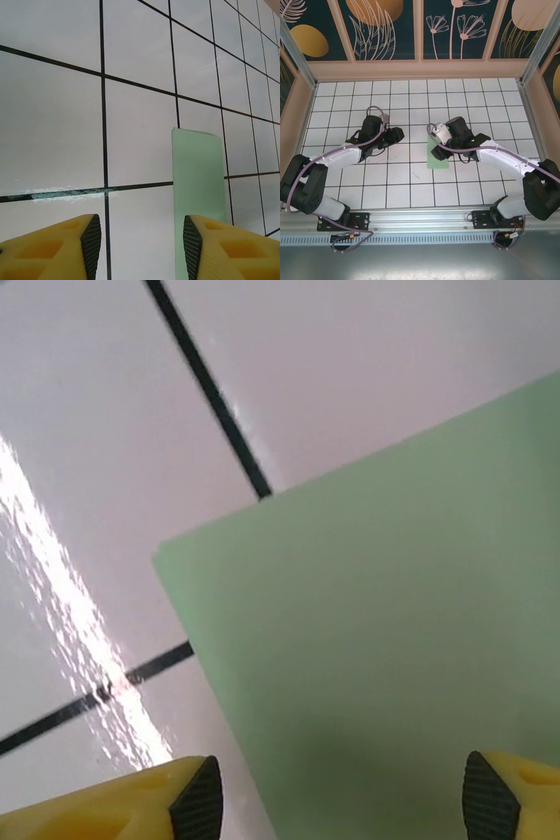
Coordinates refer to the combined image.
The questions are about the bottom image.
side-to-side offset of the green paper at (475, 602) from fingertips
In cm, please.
That's 3.2 centimetres to the right.
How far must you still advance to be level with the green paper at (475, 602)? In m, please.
That'd be 0.042 metres.
